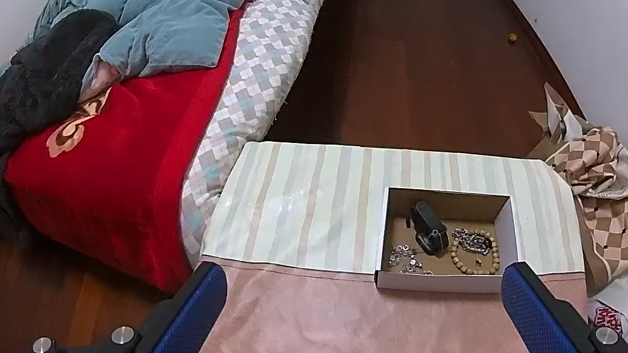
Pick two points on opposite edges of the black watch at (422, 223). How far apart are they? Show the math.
Real size ≈ 7.6 cm
Edges: (411, 207), (444, 252)
Size in pixels = sqrt((444 - 411)^2 + (252 - 207)^2) = 56 px
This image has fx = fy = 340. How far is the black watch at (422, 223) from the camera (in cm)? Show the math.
Distance from the camera = focal length * real size / size in pixels = 340 * 7.6 / 56 = 46.1 cm
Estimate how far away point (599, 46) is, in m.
0.982
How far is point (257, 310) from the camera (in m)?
0.400
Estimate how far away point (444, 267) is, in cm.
43.6
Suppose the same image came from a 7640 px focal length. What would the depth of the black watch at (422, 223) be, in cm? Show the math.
Distance from the camera = focal length * real size / size in pixels = 7640 * 7.6 / 56 = 1036.9 cm
